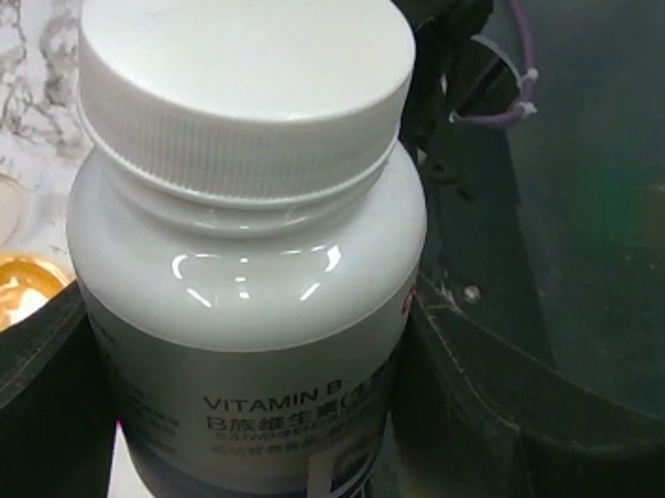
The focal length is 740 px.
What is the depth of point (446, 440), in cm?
8.7
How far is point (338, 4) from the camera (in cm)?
8.6
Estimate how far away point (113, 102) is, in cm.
7.4
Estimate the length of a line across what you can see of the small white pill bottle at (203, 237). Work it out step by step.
Actual size ≈ 4.5 cm
Endpoints: (69, 229), (418, 252)
Apparent size = √((418 - 69)² + (252 - 229)²) = 350 px
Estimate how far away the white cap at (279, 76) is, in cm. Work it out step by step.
Actual size ≈ 3.4 cm
Endpoints: (80, 66), (407, 84)
Apparent size = √((407 - 80)² + (84 - 66)²) = 327 px
Distance from the camera = focal length × actual size / apparent size = 740 × 3.4 / 327 = 7.7 cm
